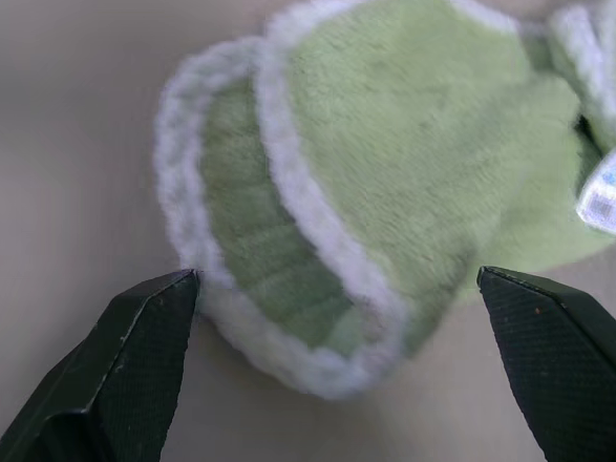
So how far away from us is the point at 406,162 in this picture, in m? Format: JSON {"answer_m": 0.114}
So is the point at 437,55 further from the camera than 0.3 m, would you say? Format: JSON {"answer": false}
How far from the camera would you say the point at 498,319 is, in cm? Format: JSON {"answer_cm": 9.7}
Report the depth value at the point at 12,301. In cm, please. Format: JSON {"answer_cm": 8.3}
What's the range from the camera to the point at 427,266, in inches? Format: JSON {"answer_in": 4.2}
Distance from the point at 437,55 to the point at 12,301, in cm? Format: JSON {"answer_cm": 13.1}
